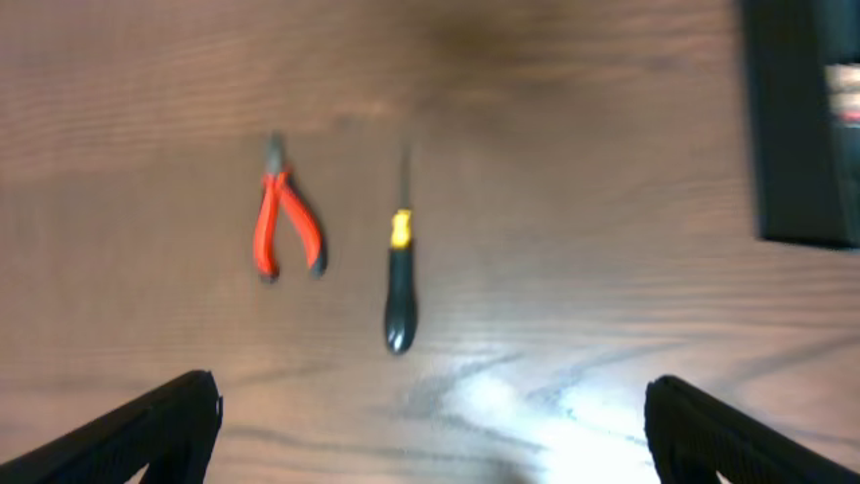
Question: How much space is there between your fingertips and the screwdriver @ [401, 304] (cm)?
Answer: Approximately 21.8cm.

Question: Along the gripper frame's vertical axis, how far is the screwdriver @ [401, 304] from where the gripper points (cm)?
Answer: 10.5cm down.

